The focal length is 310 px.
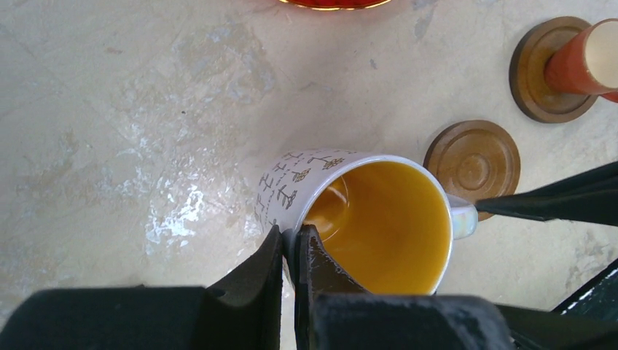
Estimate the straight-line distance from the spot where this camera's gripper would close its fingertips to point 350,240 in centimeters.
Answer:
8.8

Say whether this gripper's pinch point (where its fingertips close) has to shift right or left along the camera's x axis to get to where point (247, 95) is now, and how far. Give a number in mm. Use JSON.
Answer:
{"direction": "left", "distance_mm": 55}

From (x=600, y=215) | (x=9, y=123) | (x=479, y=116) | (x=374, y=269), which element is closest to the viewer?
(x=600, y=215)

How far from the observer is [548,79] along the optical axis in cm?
32.4

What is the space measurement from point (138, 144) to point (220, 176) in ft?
0.26

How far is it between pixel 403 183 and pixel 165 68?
0.776 ft

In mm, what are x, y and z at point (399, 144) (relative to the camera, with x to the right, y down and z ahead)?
(89, -35, 325)

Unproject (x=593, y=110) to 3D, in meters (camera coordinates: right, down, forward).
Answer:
(0.322, -0.078, 0.356)

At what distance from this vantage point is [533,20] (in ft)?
1.08

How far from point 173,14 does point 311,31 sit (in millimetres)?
125

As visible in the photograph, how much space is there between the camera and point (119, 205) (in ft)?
0.95

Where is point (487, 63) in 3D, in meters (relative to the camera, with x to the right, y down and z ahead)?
(0.184, -0.122, 0.328)

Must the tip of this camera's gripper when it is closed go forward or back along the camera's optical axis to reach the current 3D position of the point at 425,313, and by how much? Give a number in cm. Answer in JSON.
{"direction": "back", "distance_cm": 11.5}

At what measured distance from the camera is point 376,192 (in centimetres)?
21.0

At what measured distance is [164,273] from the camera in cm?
30.5

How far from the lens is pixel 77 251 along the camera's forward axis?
0.29 meters

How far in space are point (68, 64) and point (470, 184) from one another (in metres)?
0.40

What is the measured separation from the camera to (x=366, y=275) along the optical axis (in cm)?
19.4

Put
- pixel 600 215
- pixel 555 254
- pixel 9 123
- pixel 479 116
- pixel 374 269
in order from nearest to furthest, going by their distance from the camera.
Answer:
pixel 600 215 → pixel 374 269 → pixel 9 123 → pixel 479 116 → pixel 555 254

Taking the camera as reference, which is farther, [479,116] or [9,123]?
[479,116]

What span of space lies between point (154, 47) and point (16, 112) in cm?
13.0

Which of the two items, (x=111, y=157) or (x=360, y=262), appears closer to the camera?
(x=360, y=262)

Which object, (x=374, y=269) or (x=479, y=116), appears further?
(x=479, y=116)

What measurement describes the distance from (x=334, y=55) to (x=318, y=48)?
0.02 metres

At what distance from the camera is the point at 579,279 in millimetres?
383

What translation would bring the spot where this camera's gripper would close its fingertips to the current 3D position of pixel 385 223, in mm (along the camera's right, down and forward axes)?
(55, 5, 58)

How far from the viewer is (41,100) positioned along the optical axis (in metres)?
0.27
